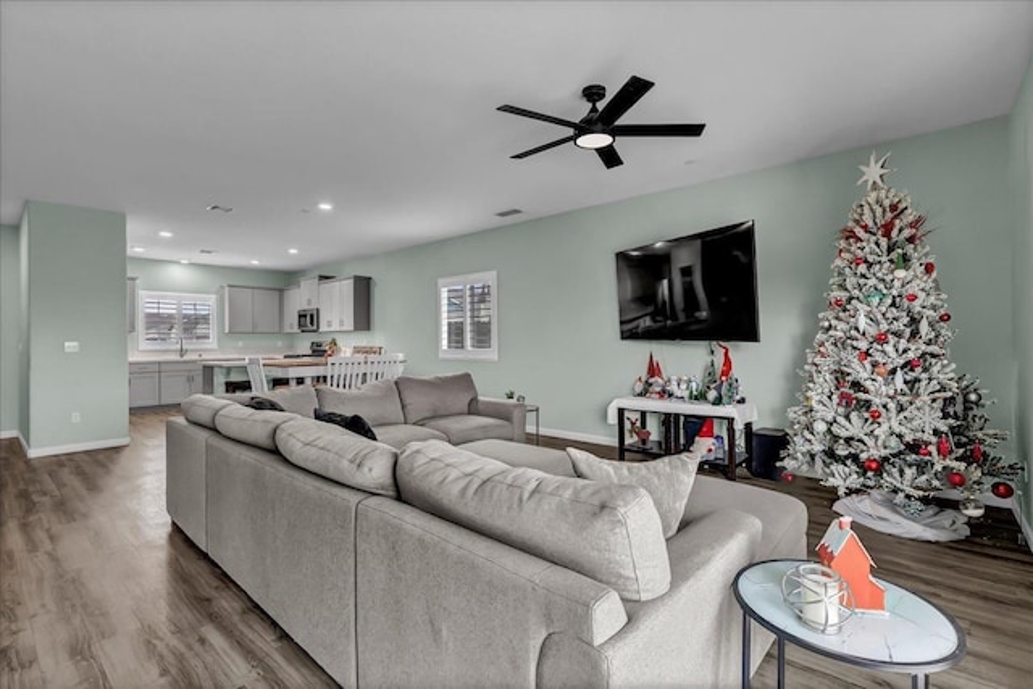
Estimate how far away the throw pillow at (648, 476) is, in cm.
149.6
